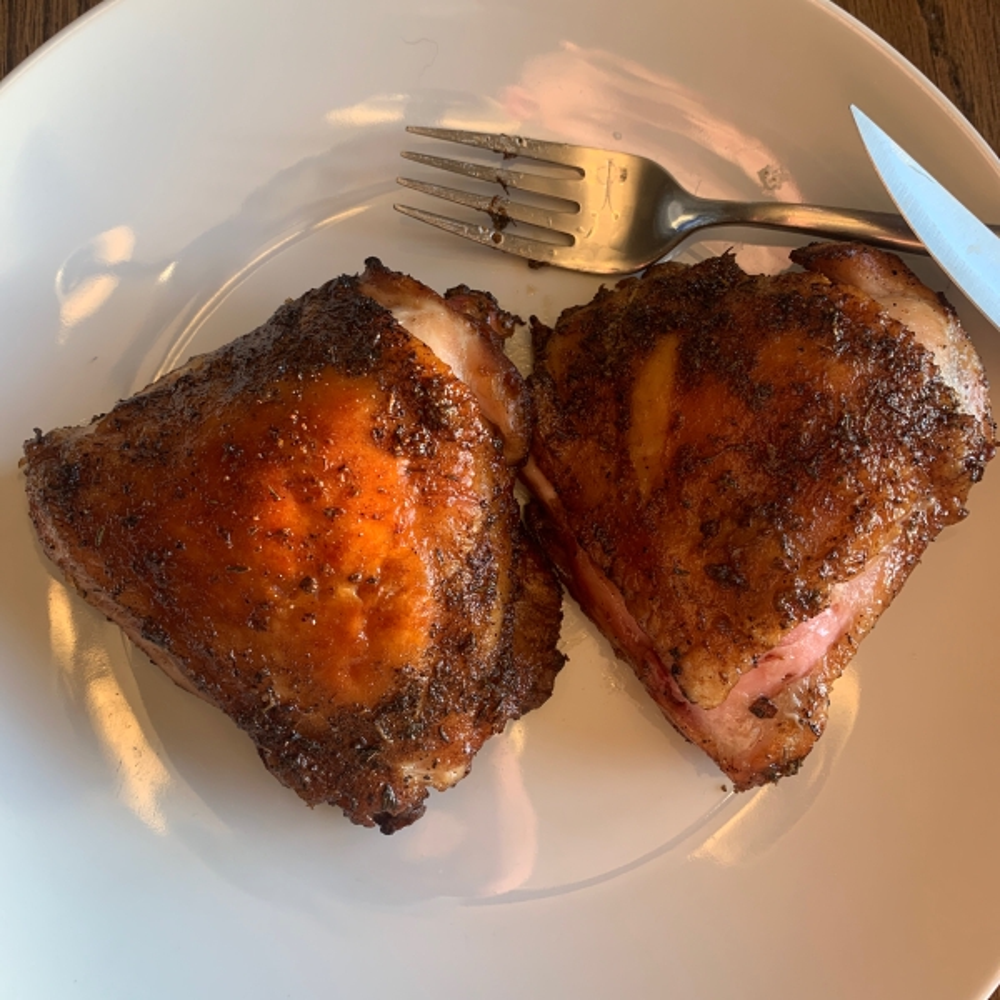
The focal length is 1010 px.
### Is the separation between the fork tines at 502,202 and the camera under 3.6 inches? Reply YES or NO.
NO

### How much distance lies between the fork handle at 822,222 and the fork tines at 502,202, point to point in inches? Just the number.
2.8

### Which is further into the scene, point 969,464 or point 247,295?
point 247,295

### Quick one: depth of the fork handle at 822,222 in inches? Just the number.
8.8

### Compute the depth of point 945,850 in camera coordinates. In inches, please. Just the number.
8.7

